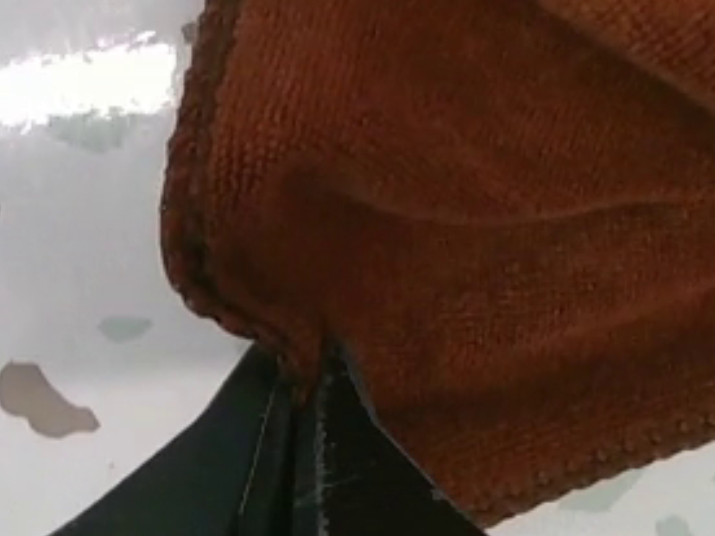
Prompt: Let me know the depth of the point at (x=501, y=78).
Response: approximately 14.8 centimetres

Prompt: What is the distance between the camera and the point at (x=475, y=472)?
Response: approximately 17.0 centimetres

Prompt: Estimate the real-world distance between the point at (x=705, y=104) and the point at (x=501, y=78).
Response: approximately 3.0 centimetres

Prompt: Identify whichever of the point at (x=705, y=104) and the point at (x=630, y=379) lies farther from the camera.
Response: the point at (x=630, y=379)

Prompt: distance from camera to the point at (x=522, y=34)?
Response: approximately 14.7 centimetres

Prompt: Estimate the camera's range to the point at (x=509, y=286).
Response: approximately 16.1 centimetres

